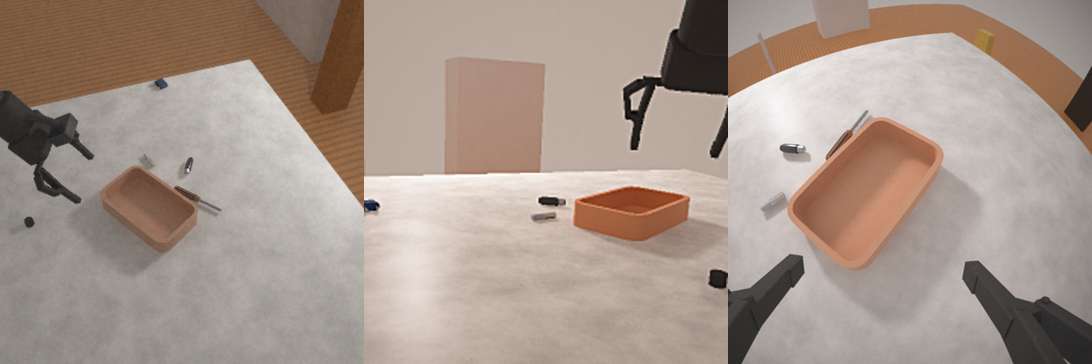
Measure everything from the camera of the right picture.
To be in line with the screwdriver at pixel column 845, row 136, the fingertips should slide 6.6cm left.
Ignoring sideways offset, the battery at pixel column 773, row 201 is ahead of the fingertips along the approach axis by 16.4cm.
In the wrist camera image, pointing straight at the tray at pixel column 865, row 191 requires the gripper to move up.
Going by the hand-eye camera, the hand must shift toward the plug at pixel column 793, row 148 up.
